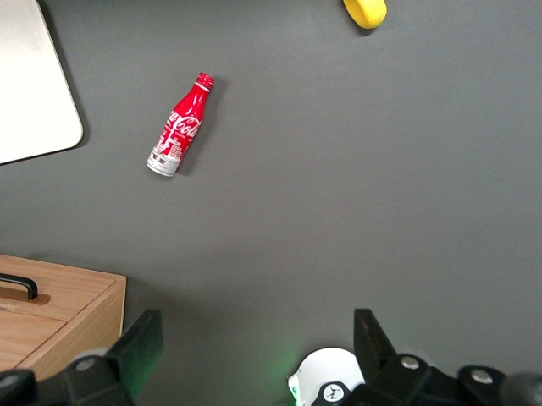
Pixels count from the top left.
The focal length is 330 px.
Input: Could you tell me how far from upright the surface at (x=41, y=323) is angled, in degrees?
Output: 3 deg
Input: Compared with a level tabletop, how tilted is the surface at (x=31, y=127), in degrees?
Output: 0 deg
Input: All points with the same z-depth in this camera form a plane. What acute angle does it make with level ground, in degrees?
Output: 13 deg
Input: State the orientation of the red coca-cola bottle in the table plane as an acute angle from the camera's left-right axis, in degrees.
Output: 59 deg
